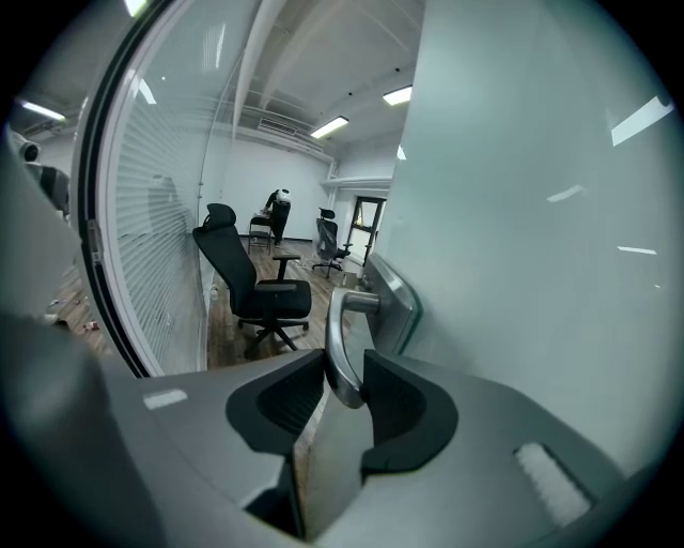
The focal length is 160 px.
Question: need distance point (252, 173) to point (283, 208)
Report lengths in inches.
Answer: about 47.5 in

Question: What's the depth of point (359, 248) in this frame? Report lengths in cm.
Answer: about 396.3 cm

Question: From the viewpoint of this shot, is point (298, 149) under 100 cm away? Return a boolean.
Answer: false

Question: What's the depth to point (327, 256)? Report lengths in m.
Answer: about 2.542 m

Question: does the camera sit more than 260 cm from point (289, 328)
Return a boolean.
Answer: false

